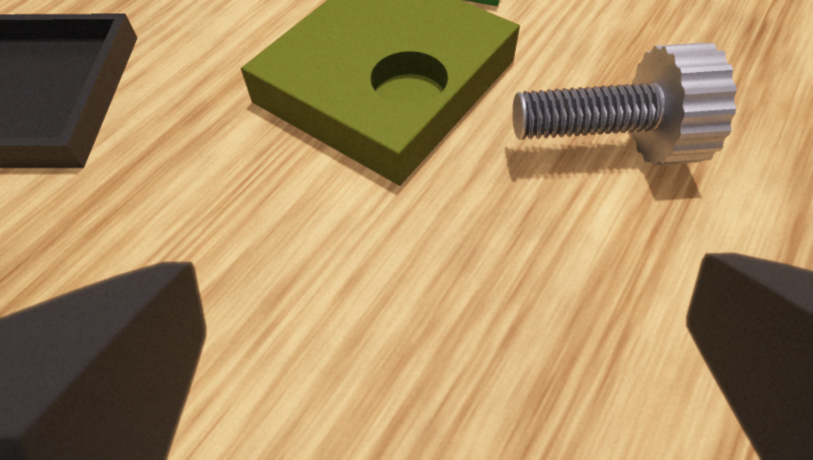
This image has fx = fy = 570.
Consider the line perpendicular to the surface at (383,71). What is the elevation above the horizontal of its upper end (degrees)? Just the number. 0
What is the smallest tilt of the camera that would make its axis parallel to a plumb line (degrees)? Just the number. 33
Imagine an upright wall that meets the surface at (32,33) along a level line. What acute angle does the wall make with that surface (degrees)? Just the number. 0
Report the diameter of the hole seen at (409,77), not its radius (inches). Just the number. 1.3
